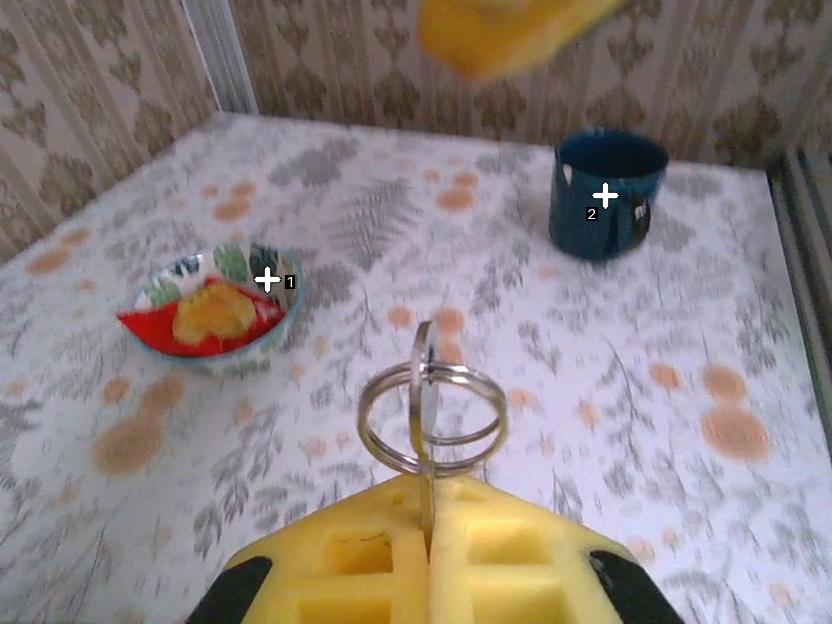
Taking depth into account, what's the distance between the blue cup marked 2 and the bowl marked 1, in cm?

The estimated distance from the bowl marked 1 to the blue cup marked 2 is 27.4 centimeters.

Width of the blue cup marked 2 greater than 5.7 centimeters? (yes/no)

yes

